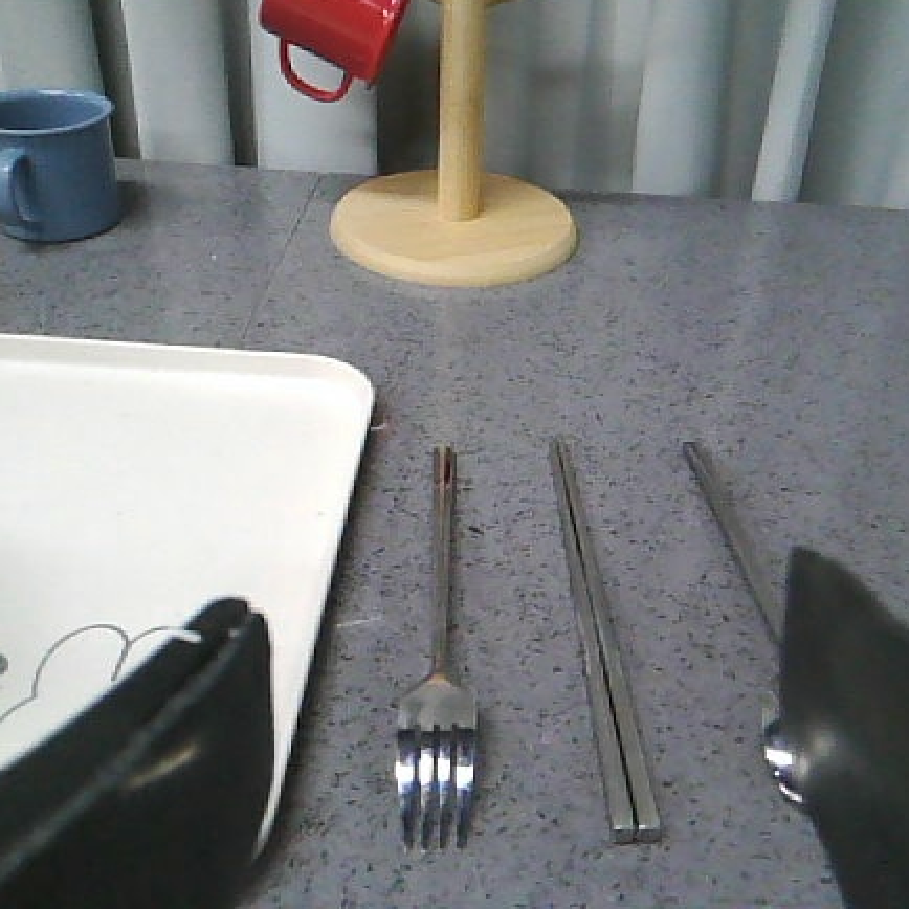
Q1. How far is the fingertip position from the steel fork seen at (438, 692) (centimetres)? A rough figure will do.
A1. Approximately 23 cm

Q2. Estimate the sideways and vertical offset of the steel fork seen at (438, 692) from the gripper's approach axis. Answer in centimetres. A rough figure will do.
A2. Left by 3 cm, then down by 14 cm

